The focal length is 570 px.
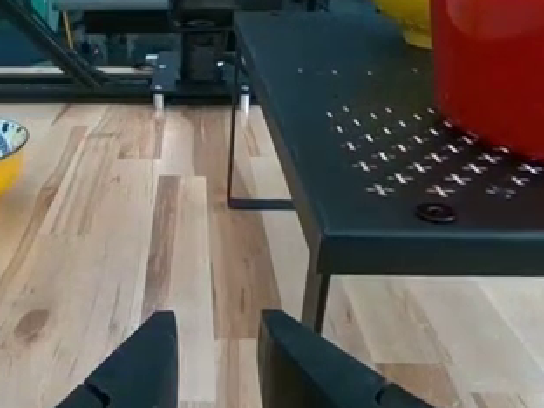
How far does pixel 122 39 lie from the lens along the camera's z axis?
1.127m

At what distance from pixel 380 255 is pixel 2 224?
372 millimetres

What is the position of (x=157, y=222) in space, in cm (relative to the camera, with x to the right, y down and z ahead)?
(-9.3, 1.5, 44.9)

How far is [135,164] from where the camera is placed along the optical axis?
545 mm

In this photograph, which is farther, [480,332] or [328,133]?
[480,332]

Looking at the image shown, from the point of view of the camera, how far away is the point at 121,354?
0.080 metres

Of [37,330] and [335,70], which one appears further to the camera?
[37,330]

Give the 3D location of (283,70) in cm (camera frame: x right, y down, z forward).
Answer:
(0.4, -6.0, 26.6)

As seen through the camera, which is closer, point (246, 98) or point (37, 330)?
point (37, 330)

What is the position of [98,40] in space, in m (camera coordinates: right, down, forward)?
(-0.345, -0.325, 1.100)

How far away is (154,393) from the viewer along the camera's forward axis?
6.8 centimetres

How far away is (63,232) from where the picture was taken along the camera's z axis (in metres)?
0.421

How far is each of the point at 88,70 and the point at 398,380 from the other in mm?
581

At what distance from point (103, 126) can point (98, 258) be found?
282 mm

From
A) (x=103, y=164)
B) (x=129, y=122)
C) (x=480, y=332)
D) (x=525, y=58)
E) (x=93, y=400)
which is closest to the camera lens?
(x=93, y=400)

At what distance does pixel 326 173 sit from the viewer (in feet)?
0.541

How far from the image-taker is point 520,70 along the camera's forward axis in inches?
6.76

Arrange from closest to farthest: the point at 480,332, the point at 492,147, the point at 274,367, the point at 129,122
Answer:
1. the point at 274,367
2. the point at 492,147
3. the point at 480,332
4. the point at 129,122

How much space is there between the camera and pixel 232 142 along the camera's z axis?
59.8cm

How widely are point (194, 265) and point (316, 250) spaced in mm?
268

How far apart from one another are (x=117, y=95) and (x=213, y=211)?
0.332 meters

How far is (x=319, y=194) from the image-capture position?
0.153 metres
